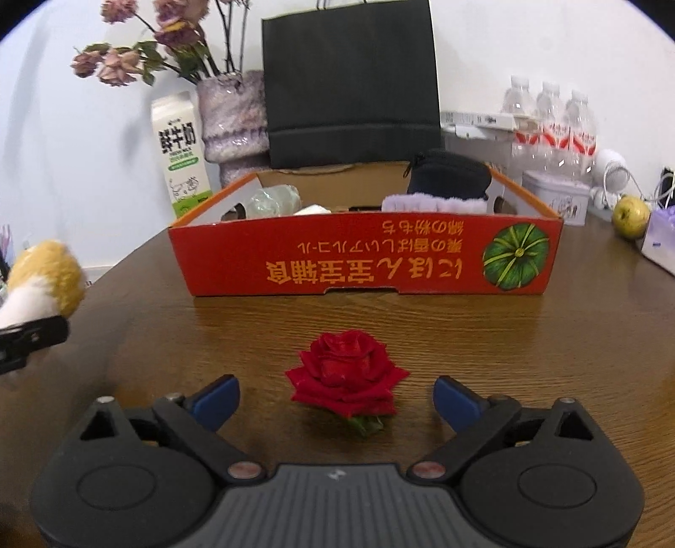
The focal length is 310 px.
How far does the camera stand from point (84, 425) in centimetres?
6.0

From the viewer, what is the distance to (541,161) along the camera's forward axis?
404 millimetres

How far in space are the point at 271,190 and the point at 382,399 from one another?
0.306m

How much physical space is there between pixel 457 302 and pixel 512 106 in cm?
41.5

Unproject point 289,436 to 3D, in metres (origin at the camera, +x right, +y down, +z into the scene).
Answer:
(-0.025, 0.070, 0.154)

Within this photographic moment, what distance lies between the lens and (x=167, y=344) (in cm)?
22.6

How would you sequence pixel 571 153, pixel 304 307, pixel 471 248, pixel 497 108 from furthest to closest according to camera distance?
pixel 497 108, pixel 571 153, pixel 304 307, pixel 471 248

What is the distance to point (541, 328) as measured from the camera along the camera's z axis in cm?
20.1

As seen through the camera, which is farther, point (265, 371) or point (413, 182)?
point (413, 182)

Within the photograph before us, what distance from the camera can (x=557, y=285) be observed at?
244 millimetres

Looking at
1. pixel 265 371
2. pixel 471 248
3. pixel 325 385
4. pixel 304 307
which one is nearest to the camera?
pixel 325 385

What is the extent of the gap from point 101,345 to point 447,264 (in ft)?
1.022

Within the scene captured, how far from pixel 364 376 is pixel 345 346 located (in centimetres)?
1.8

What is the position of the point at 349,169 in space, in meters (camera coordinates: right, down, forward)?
(0.015, -0.187, 0.406)

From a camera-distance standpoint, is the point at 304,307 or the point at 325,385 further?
the point at 304,307

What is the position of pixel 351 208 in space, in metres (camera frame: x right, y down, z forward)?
(0.020, -0.139, 0.441)

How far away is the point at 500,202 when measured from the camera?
1.032ft

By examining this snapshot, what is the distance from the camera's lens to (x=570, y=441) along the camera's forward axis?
0.055 metres

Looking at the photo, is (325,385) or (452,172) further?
(452,172)

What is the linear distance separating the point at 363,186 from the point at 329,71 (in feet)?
0.596

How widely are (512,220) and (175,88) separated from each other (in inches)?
26.78

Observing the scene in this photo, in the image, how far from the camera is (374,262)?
0.769 ft

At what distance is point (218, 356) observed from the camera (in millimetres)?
210
